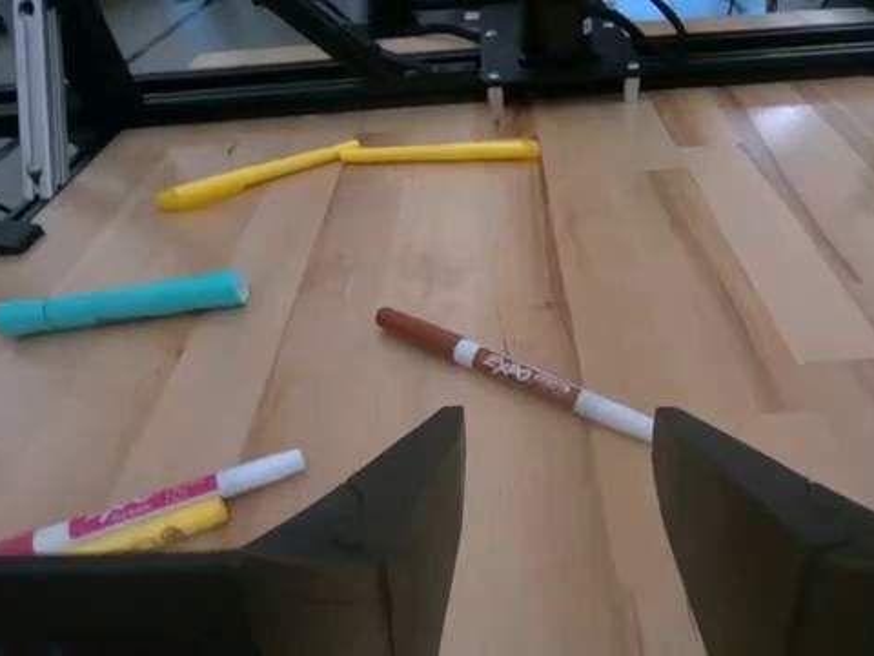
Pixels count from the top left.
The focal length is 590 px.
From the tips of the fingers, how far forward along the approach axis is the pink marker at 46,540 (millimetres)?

68 mm

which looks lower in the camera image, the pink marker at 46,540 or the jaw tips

the pink marker at 46,540

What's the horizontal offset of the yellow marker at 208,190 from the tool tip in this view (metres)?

0.202 m left

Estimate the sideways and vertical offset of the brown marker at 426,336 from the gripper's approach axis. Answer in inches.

1.9 in left, 1.5 in down

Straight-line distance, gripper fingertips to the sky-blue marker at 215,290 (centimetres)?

24.1 cm

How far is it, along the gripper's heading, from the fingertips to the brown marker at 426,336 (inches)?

6.0 in

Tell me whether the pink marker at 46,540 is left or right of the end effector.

left

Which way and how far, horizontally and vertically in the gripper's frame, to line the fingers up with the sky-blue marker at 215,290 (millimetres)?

155 mm left, 27 mm down

